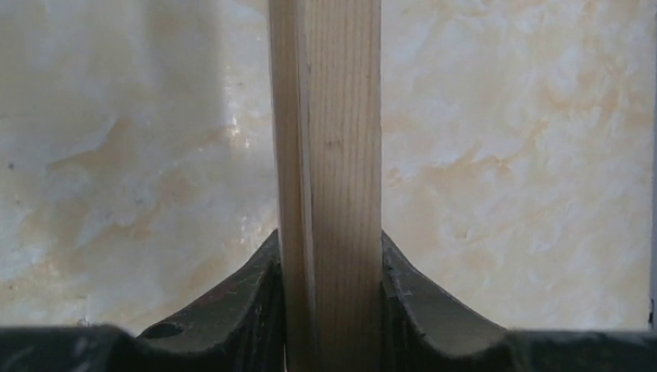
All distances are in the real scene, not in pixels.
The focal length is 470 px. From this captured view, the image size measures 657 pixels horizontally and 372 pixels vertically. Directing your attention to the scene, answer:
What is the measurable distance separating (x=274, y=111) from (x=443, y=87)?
0.080 meters

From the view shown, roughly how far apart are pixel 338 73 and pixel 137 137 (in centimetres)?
9.4

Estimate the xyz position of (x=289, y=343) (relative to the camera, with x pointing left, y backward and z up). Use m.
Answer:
(0.009, -0.113, -0.037)

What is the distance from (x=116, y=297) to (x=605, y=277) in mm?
275

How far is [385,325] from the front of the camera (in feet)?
0.323

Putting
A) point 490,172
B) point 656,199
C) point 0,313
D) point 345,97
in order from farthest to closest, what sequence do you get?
point 656,199 → point 490,172 → point 0,313 → point 345,97

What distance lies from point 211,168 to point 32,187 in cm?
5.5

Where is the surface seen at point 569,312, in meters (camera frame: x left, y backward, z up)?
(-0.145, -0.279, -0.076)

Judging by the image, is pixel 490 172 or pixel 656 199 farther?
pixel 656 199

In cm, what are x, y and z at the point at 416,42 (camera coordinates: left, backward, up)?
(-3.7, -19.4, 6.0)

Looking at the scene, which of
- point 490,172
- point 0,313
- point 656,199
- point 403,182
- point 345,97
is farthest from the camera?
point 656,199

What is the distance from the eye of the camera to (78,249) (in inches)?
6.24

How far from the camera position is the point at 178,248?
173 mm

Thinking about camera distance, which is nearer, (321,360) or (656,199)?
(321,360)

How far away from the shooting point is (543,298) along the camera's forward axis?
0.870 ft

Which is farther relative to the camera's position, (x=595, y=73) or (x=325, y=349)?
(x=595, y=73)

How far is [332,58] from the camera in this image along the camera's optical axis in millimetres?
90

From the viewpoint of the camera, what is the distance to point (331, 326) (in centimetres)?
10.1

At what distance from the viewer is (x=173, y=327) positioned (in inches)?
2.97

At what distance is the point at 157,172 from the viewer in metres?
0.163

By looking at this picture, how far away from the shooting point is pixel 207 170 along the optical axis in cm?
17.0

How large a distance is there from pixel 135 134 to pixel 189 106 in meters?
0.020

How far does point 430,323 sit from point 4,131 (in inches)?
5.38
